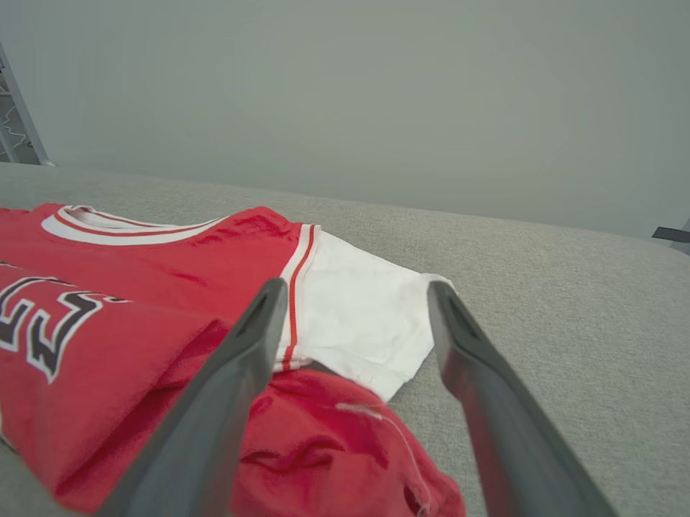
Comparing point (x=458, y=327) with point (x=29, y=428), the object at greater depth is point (x=29, y=428).
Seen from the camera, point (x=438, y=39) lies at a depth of 18 inches.
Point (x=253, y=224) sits 11 inches from the camera.
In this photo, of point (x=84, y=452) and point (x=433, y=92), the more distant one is point (x=433, y=92).
